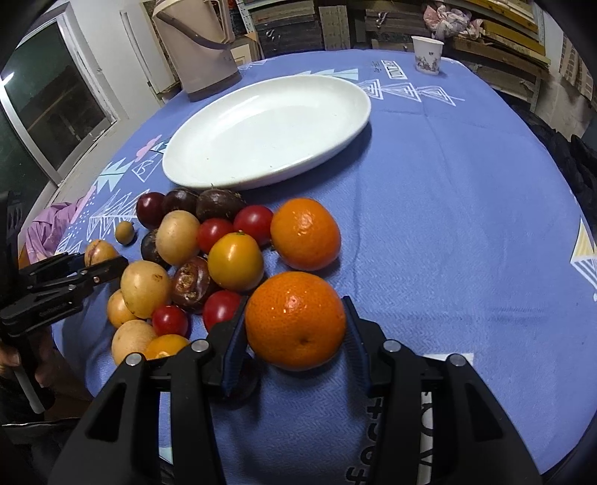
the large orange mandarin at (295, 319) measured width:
46 mm
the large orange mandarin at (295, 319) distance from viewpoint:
91 mm
